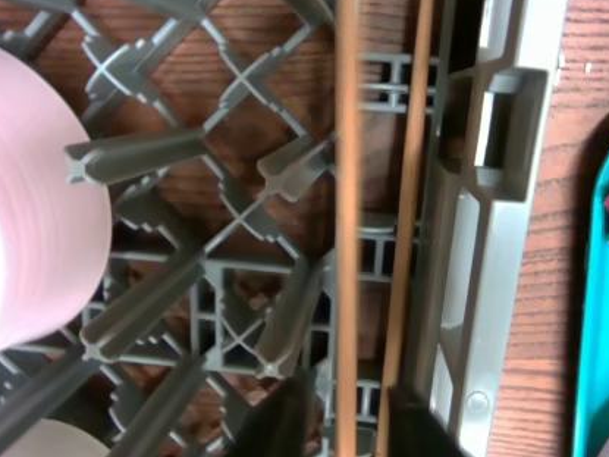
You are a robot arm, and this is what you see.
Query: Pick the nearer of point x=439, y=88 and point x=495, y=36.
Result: point x=495, y=36
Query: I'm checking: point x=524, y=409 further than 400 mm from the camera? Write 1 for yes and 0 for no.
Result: 0
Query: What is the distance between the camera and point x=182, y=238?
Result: 217 mm
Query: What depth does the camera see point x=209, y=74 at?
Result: 210 mm
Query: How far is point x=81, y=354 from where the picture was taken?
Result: 226 mm
